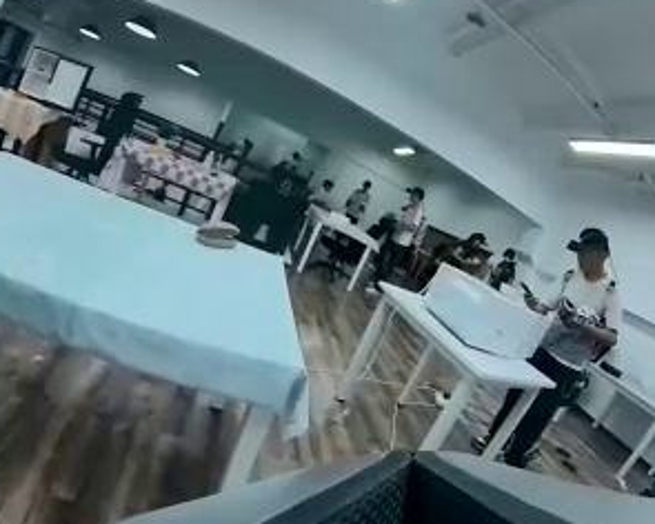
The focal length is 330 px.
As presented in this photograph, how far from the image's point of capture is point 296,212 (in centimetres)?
282.5

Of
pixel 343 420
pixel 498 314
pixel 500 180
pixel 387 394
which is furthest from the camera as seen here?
pixel 500 180

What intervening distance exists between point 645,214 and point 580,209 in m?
1.01

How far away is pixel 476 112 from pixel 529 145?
1029 mm

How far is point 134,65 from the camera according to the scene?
16.487ft

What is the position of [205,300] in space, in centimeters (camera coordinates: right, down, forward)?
(-27.3, 8.3, 74.9)

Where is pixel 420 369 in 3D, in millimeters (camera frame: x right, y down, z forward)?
(585, 698, 2029)

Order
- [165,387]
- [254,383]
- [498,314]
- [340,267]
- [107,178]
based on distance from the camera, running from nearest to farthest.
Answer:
[254,383] < [498,314] < [165,387] < [107,178] < [340,267]

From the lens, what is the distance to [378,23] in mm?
3376

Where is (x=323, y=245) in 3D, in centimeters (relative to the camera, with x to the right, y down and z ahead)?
(-7.1, -25.1, 509.2)

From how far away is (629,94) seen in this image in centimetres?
234.6

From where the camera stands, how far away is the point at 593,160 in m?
3.62

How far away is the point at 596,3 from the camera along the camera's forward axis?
1773 millimetres

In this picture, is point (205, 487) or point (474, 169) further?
point (474, 169)

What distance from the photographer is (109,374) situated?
1356 millimetres

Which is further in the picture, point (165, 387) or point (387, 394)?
point (387, 394)

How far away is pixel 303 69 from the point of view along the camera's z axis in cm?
343.8

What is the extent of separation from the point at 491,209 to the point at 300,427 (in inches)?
200.52

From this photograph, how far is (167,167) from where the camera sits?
2701mm

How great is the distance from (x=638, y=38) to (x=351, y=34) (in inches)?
111.19

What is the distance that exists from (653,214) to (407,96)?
11.161 feet

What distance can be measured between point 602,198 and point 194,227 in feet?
16.31

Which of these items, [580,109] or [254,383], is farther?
[580,109]
